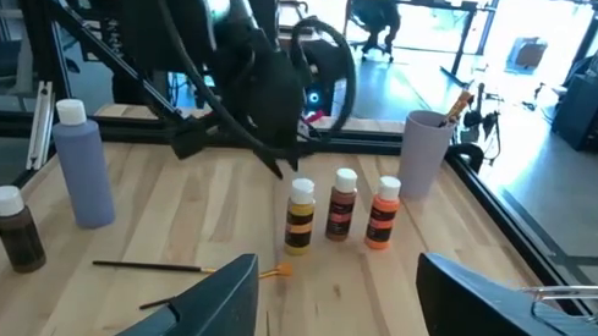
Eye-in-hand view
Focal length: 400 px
The orange bottle at (387, 198), left or right of the fingertips, and how much, in cm? Roughly is fine. Digits only. Positive means right.
Answer: 9
